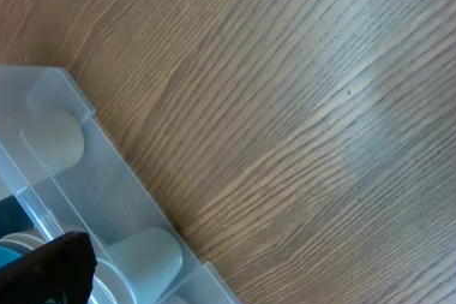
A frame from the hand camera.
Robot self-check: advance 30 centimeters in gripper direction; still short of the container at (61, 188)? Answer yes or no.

no

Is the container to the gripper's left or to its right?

left

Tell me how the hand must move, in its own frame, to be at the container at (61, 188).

18.3 centimeters left, 12.7 centimeters down and 20.3 centimeters forward

